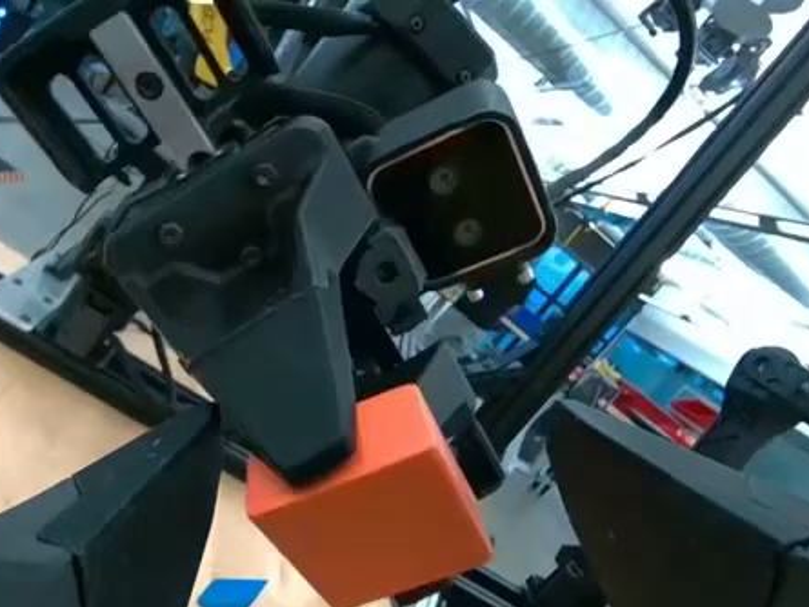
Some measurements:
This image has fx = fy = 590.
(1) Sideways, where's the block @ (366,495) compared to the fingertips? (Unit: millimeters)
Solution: 4 millimetres to the left
